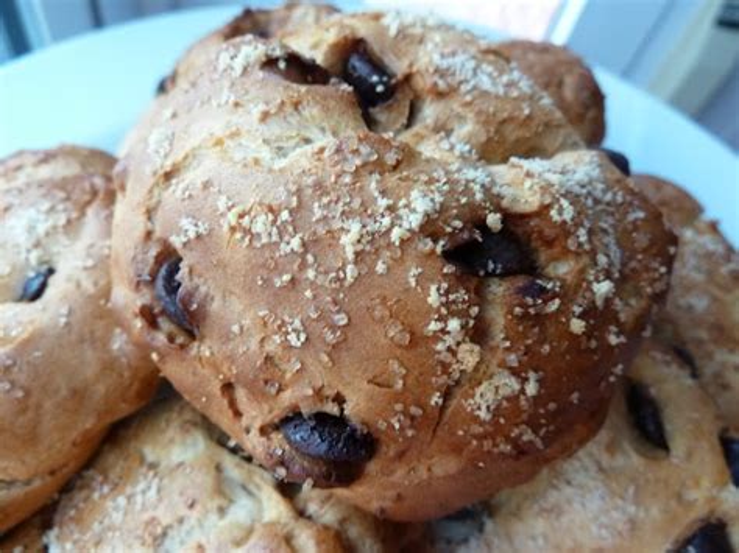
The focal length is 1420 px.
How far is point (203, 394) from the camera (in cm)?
21.1
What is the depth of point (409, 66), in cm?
22.2
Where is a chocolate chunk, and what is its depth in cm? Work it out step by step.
Location: (328, 438)
Endpoints: (279, 424), (373, 450)
Size in the image = sqrt((373 - 279)**2 + (450 - 424)**2) = 98 px
Real size ~ 1.4 cm
Depth = focal length * real size / size in the image = 1420 * 1.4 / 98 = 20.3 cm
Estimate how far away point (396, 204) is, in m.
0.199
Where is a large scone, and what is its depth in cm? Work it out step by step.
Location: (376, 282)
Endpoints: (119, 179), (619, 371)
Size in the image = sqrt((619 - 119)**2 + (371 - 179)**2) = 536 px
Real size ~ 7.6 cm
Depth = focal length * real size / size in the image = 1420 * 7.6 / 536 = 20.1 cm
